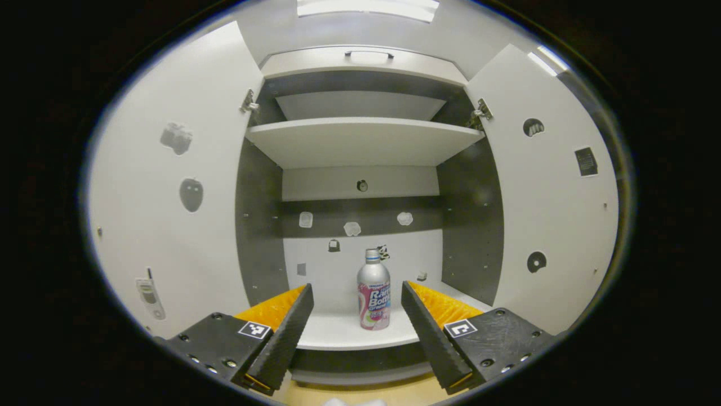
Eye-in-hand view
How far apart are the spot at pixel 326,226 and the silver bottle at 374,294 in real space, point to point? (in centimetres) Answer in JSON.
Answer: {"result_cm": 26.0}
At what distance from the camera does the spot at pixel 286,168 appear? (in centimetres) Answer in JSON.
Answer: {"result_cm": 48.2}
I need the actual distance from the spot at pixel 249,189 to the spot at pixel 351,234, not the on-screen one. (in centimetres) Answer in JSON.
Answer: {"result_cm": 29.5}
I want to know how far the spot at pixel 227,197 is from the spot at pixel 234,211. (in centimetres) Answer in JSON.
Answer: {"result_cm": 3.2}
What is the depth value of the silver bottle at 374,294? (in centimetres) Answer in JSON.
Answer: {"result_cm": 27.2}
The spot at pixel 326,226 is how far from the camera? (in centimetres) Answer in JSON.
Answer: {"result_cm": 48.0}
Distance of the spot at pixel 234,211 from the lens? (in centimetres) Answer in JSON.
Answer: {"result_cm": 23.0}
Camera distance of the spot at pixel 249,189? (in centimetres) Answer in JSON.
Answer: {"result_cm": 29.4}
